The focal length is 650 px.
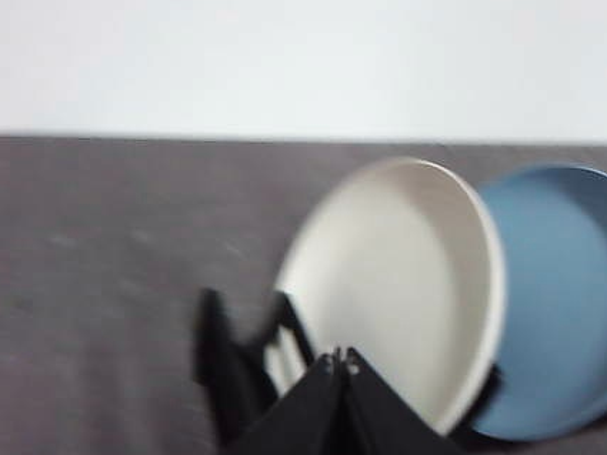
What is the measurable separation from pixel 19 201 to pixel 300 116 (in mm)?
336

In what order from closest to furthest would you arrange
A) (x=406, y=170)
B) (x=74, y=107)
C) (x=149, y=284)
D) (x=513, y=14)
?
(x=406, y=170)
(x=149, y=284)
(x=74, y=107)
(x=513, y=14)

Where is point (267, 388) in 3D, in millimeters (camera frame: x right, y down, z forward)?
(-24, 109, 439)

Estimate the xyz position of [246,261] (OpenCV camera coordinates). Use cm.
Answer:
(-5.2, 3.1, 59.5)

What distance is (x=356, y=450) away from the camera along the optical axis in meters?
0.101

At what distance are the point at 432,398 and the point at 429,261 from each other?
0.300 feet

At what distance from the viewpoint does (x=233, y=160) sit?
0.747 metres

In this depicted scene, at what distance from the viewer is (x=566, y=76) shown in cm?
86.8

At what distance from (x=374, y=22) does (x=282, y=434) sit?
28.03 inches

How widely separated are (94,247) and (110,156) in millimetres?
165

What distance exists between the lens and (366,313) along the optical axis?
44.3 centimetres

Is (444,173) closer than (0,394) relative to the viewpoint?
Yes

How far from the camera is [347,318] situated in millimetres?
453

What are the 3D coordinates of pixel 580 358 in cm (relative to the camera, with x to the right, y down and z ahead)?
(18.3, 8.7, 41.8)

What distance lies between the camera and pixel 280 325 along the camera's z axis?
1.493 ft

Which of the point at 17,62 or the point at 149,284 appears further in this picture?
the point at 17,62

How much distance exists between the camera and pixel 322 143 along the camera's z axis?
82.3cm

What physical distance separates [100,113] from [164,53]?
9.7cm

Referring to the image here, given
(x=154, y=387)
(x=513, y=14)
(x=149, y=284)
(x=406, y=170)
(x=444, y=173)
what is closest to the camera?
(x=444, y=173)

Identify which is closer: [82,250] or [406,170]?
[406,170]

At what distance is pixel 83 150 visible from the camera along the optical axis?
2.323ft

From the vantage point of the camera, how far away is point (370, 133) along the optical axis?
0.842 metres

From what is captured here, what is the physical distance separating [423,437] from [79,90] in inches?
26.89
